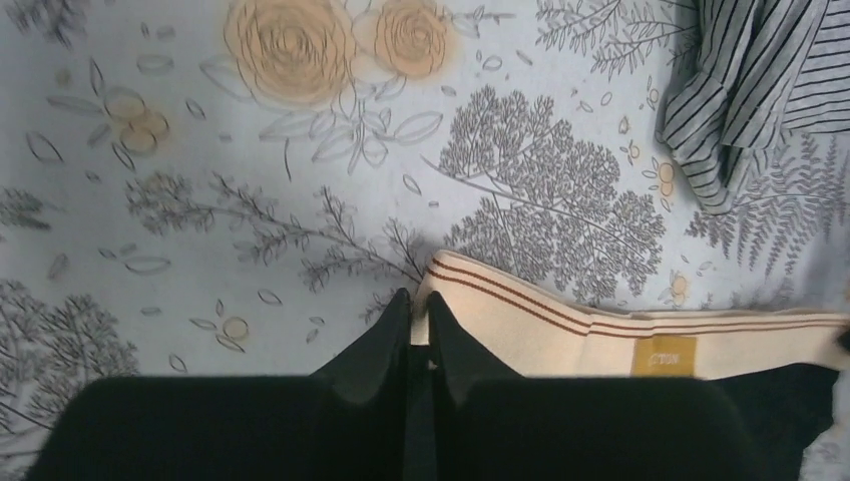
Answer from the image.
Identify the one nearer the gripper fingertips: the beige waistband at pixel x=556, y=338 or the dark striped cloth at pixel x=769, y=85.
A) the dark striped cloth
B) the beige waistband
B) the beige waistband
